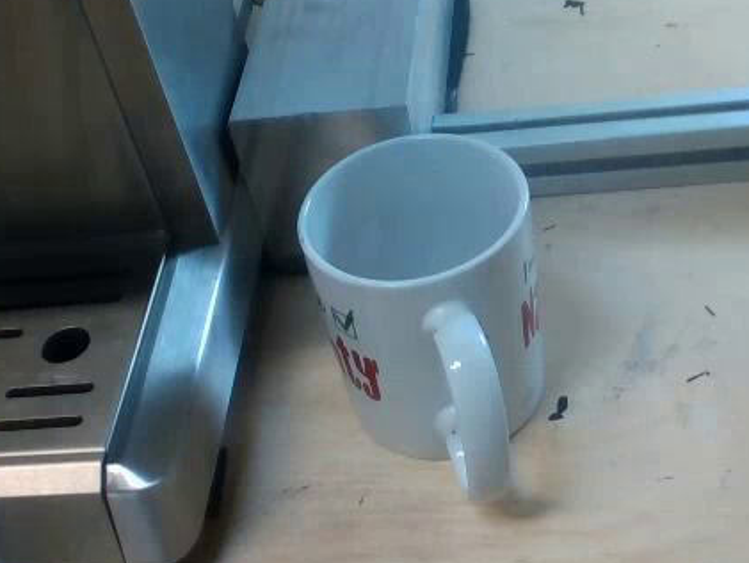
I'm about to grab the white mug seen at column 420, row 300. How wide is it in millimeters? Answer: roughly 78 mm
Length of the white mug seen at column 420, row 300 (longest side) in millimeters? Answer: roughly 120 mm
Let me know the depth of the white mug seen at column 420, row 300. Give it in millimeters. Answer: roughly 357 mm
